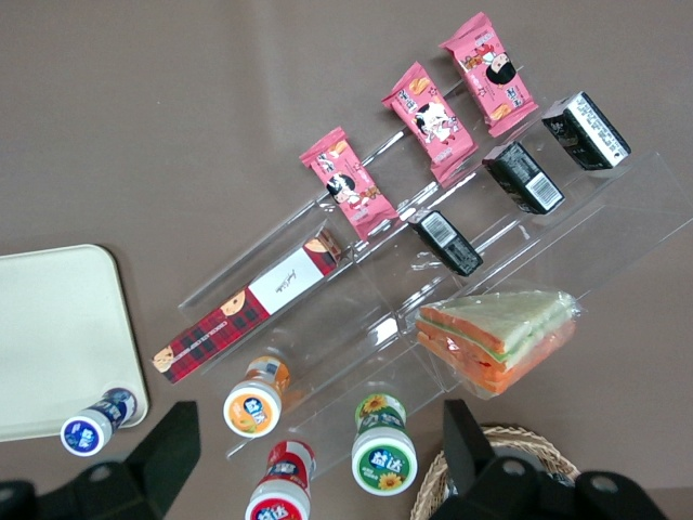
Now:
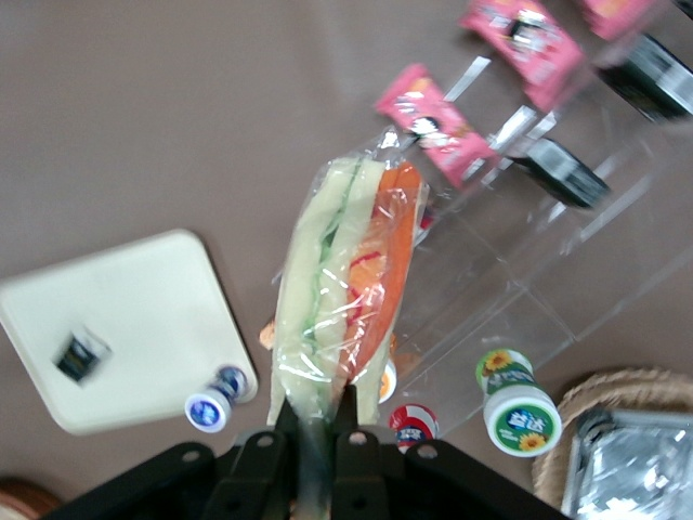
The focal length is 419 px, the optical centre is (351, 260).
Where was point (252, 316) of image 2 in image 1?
[153, 338]
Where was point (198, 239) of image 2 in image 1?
[109, 257]
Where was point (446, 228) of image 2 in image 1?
[348, 277]
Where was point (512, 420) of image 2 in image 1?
[374, 459]
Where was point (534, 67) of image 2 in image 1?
[436, 149]
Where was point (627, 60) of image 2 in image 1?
[501, 157]
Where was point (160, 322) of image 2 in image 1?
[52, 334]
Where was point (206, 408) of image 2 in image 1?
[84, 431]
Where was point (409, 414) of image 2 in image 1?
[288, 449]
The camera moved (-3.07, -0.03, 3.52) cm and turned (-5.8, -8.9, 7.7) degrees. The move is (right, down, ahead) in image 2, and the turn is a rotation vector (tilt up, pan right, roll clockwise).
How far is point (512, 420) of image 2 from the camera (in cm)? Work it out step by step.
Same point in image 1: (374, 459)
Lens distortion: small
Without the rotation = (374, 459) rotated by (5.8, 8.9, -7.7) degrees = (461, 404)
Parallax in x = 461 - 512 = -51 px
Pixels from centre = 461 - 351 = 110 px
Depth = (focal length * move right - pixels from centre * move ahead) / parallax = (419 * (-3.07) - 110 * 3.52) / (-51) = (-1286.33 - 387.2) / (-51) = -1673.53 / (-51) = 32.8 cm
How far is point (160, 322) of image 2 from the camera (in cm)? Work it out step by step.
Same point in image 1: (52, 334)
Lens distortion: small
Without the rotation = (52, 334) rotated by (5.8, 8.9, -7.7) degrees = (153, 318)
Parallax in x = 153 - 160 = -7 px, too small to triangulate
Depth by eye ~ 61.8 cm
